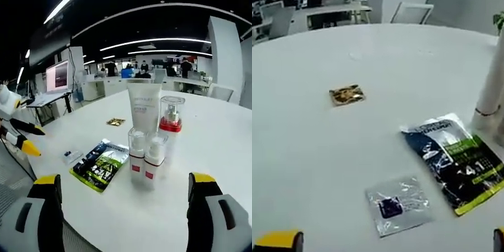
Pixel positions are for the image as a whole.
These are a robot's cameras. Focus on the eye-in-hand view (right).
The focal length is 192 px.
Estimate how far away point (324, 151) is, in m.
0.258
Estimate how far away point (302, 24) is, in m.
1.719
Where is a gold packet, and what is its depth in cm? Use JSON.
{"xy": [347, 95], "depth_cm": 36.2}
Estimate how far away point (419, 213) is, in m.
0.204
